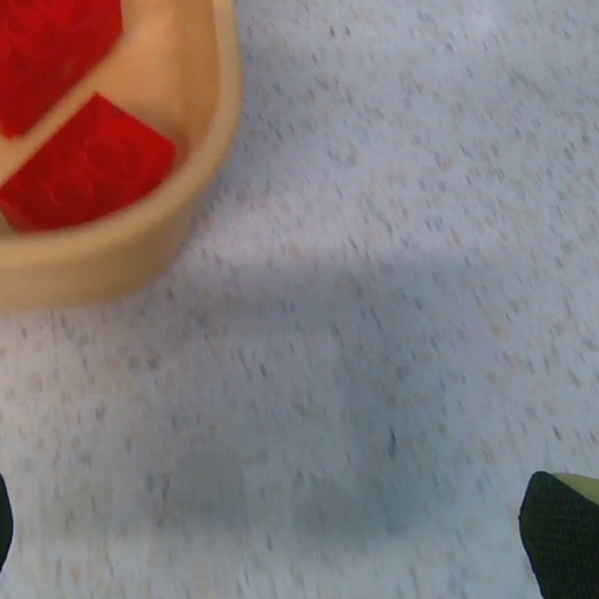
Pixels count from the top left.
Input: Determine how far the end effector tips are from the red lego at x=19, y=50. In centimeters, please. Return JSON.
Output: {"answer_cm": 16.2}
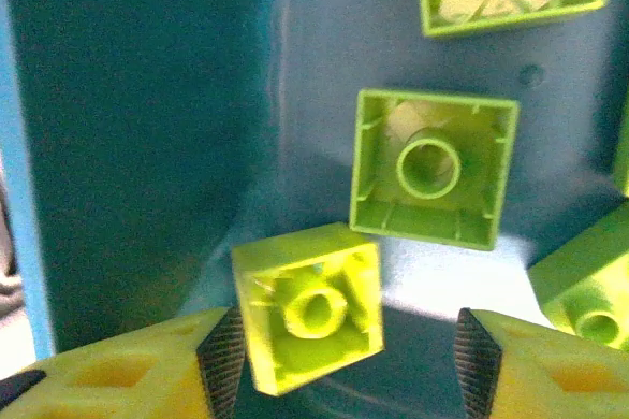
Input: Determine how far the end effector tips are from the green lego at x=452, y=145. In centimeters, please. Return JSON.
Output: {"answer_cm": 4.8}
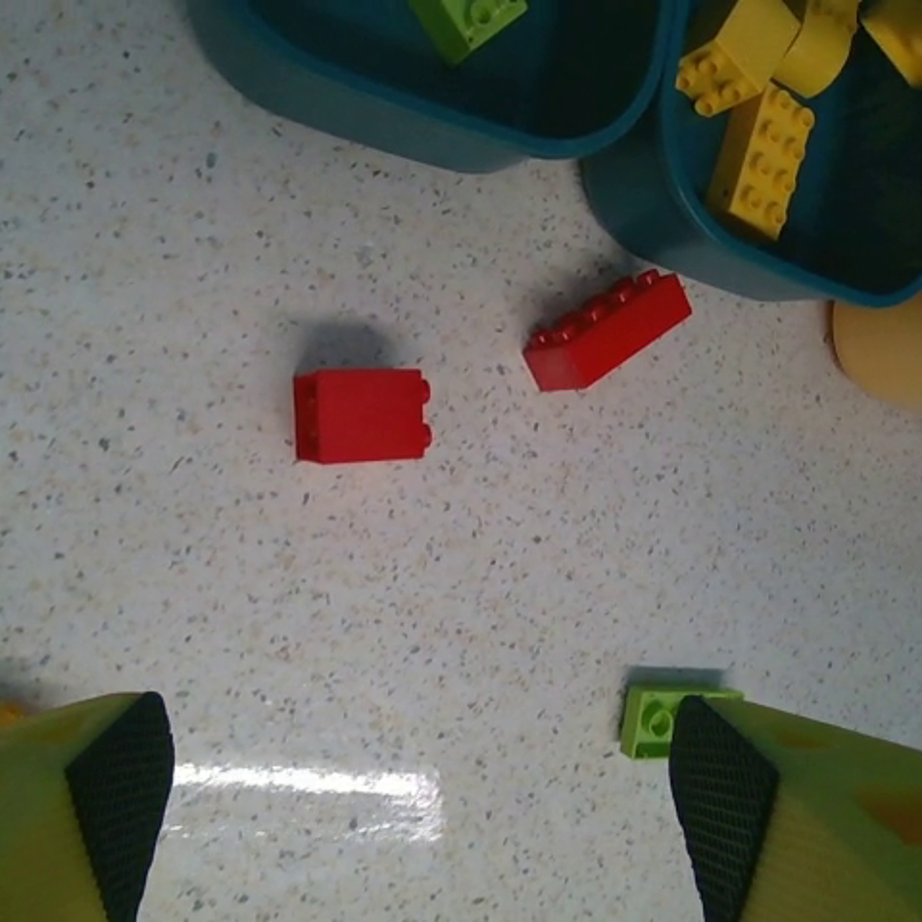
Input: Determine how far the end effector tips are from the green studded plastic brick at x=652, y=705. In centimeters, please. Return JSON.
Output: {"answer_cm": 28.2}
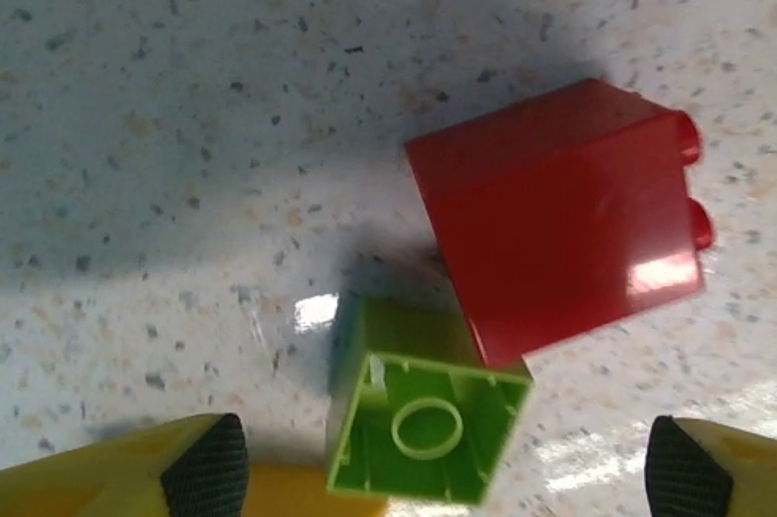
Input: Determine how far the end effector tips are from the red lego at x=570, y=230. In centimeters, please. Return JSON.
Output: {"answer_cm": 3.8}
